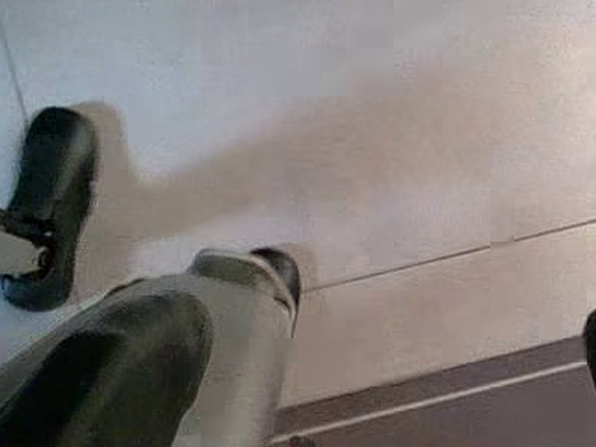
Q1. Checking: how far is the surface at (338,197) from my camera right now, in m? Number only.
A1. 0.594

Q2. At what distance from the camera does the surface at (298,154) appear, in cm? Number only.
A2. 59.2

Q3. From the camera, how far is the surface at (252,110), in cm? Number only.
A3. 59.0

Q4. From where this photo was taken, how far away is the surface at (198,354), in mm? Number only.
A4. 106

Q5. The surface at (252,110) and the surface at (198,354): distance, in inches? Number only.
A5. 19.7

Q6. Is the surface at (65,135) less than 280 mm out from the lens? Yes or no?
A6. no

